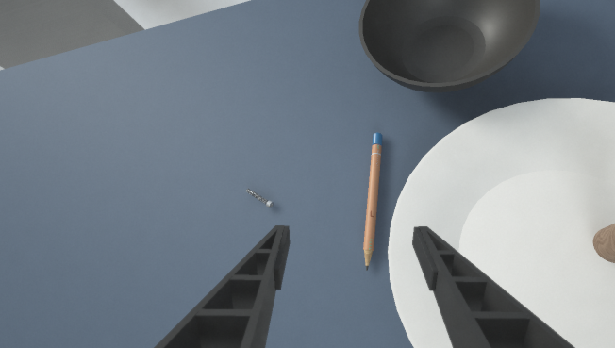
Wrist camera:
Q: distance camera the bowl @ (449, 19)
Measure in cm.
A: 30.2
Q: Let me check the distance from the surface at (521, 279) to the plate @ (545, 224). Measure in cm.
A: 4.1
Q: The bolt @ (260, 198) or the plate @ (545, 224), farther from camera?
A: bolt
